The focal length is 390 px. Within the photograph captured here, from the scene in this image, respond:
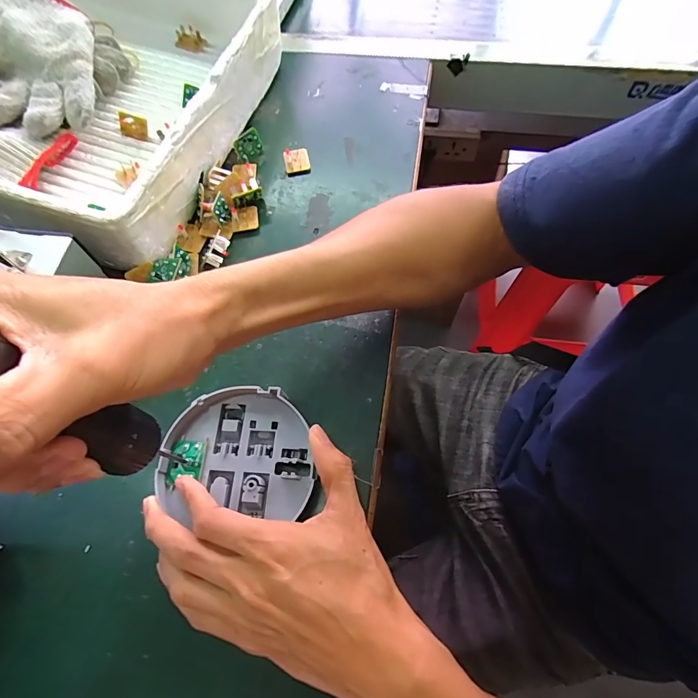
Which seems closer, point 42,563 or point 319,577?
point 319,577

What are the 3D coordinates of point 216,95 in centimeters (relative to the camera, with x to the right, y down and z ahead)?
(-11.8, -22.6, 34.9)

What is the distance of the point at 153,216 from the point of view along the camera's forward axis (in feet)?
1.034

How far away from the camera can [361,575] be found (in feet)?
0.712

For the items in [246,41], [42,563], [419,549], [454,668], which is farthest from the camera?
[419,549]

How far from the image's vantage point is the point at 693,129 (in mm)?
189

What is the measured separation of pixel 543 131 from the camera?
72.9 cm

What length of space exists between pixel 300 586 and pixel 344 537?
3.5 cm

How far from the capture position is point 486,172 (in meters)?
0.829

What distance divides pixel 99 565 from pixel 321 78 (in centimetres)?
51.3

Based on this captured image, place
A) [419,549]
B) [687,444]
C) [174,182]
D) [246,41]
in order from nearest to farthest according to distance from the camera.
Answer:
1. [687,444]
2. [174,182]
3. [246,41]
4. [419,549]

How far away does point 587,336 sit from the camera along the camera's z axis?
927 millimetres

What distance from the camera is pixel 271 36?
0.416 metres

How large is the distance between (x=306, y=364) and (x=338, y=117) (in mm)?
300

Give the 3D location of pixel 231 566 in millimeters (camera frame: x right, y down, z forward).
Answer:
(-65, 120, 217)

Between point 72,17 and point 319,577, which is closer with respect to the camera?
point 319,577

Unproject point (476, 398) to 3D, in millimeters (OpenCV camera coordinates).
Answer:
(162, 63, 501)

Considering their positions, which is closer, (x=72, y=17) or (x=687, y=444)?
(x=687, y=444)

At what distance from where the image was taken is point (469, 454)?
477mm

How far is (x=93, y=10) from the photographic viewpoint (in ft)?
1.432

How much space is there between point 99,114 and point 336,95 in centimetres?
24.9

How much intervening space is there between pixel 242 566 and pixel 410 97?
1.534ft
